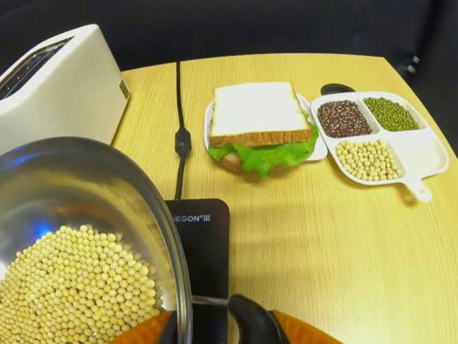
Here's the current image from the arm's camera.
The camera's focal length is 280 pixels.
The sandwich is roughly 11.0 centimetres across.
The camera's distance to the white toaster comes out to 24.3 centimetres.
